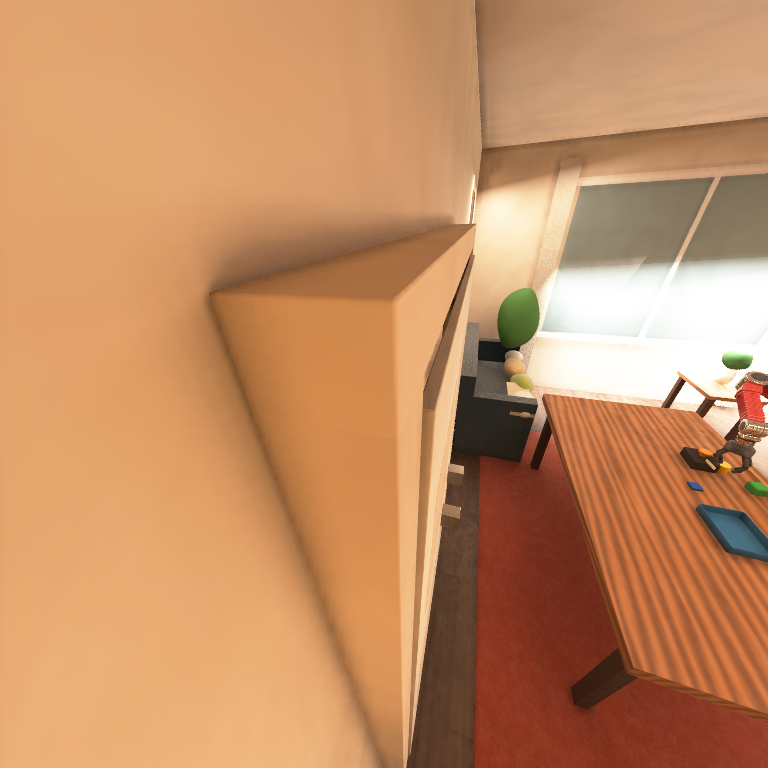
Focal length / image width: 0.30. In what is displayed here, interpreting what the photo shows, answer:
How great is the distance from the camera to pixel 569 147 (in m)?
2.53

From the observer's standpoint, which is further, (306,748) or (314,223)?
(306,748)

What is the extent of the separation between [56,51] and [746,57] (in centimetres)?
255.2

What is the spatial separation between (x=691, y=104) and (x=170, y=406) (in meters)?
3.30

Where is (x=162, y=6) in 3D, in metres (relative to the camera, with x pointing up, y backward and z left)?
(0.132, -0.094, 0.078)

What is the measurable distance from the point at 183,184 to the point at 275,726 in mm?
395

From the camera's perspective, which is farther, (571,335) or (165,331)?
(571,335)

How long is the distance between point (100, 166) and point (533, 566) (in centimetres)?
246.1

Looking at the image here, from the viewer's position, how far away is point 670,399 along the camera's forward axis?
312.4 cm

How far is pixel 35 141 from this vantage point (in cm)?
7.2

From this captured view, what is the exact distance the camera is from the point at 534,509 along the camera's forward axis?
7.207 feet

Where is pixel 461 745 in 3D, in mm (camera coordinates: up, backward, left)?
(-1661, -1238, -356)

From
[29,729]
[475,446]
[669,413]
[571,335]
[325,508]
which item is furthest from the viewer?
[571,335]

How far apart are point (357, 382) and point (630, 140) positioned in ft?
12.59

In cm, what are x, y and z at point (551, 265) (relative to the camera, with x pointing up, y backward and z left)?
(130.8, -297.5, -184.9)

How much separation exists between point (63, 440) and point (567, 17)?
1.71m

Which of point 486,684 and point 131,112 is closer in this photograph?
point 131,112

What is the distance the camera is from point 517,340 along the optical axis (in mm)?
3009

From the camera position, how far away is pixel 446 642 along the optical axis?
154.0cm

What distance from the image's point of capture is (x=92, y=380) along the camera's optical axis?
89 millimetres

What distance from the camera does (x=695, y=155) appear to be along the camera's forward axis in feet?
7.64

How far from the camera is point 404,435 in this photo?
146 mm

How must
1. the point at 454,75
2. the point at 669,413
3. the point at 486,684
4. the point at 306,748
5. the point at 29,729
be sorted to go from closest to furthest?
the point at 29,729, the point at 306,748, the point at 454,75, the point at 486,684, the point at 669,413
